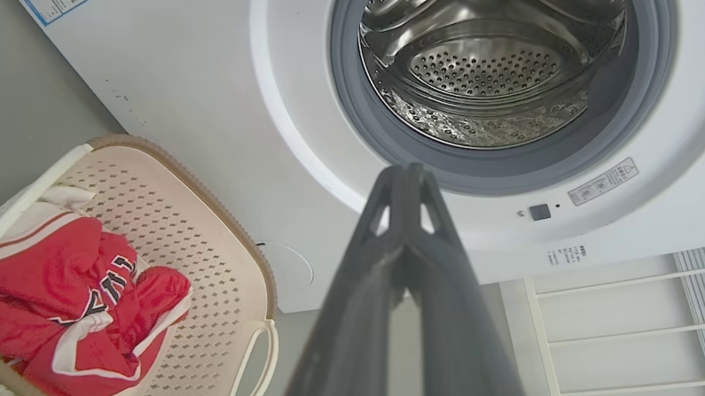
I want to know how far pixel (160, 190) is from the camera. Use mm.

Pixel (160, 190) sits about 515 millimeters away.

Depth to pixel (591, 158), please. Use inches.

Somewhere near 17.8 inches.

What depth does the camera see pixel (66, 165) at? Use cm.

Approximately 38.1 centimeters.

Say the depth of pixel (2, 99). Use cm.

51.1 centimeters or so.

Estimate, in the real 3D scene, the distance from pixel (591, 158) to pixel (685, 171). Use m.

0.096 meters

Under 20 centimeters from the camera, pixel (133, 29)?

no

